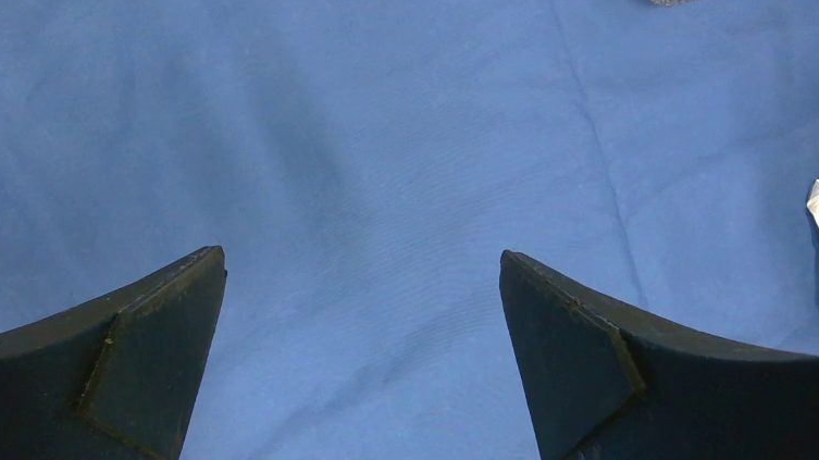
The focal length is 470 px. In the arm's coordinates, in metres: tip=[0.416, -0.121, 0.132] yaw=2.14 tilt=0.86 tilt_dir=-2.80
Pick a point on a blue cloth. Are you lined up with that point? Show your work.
Blue cloth: at (376, 109)
Going straight down, the gripper lands at: (313, 227)
Gap right in the picture ≈ 0.034 m
Gap up in the picture ≈ 0.065 m
Picture right, in the arm's axes = (cos(yaw), sin(yaw)) = (cos(2.14), sin(2.14)) = (-0.539, 0.842)
Picture up, in the arm's axes = (-sin(yaw), cos(yaw)) = (-0.842, -0.539)
Move = gap right * picture right + gap up * picture up = 0.034 * (-0.539, 0.842) + 0.065 * (-0.842, -0.539) = (-0.073, -0.006) m
Goal = tip + move = (0.416, -0.121) + (-0.073, -0.006) = (0.343, -0.127) m
Length of the move = sqrt((-0.073)^2 + (-0.006)^2) = 0.073 m
Lined up (within 0.02 m)? 0.073 >= 0.02, so no
